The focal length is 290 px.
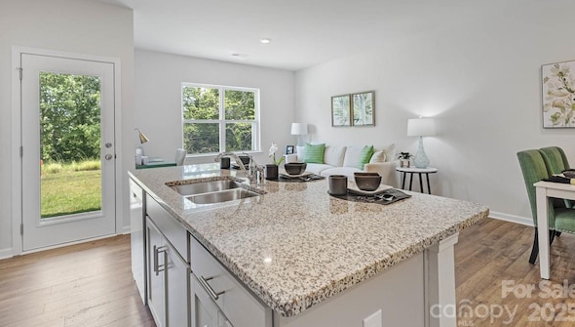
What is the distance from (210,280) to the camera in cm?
88

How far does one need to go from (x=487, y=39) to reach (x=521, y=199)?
6.52 feet

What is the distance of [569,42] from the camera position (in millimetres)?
3037

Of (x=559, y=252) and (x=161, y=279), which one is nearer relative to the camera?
(x=161, y=279)

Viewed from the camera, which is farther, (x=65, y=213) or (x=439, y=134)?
(x=439, y=134)

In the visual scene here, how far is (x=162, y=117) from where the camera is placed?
5.14m

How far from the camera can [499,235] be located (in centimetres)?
310

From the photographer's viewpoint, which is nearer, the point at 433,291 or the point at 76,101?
the point at 433,291

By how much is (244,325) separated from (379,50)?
16.6 ft

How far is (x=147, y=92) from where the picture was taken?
16.3 ft

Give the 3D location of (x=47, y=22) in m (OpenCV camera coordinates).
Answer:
(-2.42, -1.42, 2.98)

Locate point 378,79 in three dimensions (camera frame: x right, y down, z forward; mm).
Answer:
(1552, -1427, 4982)

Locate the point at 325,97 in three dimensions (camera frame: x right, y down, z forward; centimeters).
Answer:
(77, -136, 603)

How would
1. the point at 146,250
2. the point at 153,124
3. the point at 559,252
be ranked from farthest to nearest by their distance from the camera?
the point at 153,124, the point at 559,252, the point at 146,250

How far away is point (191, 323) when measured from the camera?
1097mm

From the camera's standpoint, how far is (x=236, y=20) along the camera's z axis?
366 centimetres

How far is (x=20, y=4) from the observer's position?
2865 mm

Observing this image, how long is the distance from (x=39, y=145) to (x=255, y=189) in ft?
9.07

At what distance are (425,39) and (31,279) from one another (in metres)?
5.24

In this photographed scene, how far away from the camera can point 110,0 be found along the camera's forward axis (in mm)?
3143

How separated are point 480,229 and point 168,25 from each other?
454cm

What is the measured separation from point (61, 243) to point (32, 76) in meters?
1.71

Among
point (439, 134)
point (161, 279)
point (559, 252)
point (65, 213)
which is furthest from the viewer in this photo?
point (439, 134)
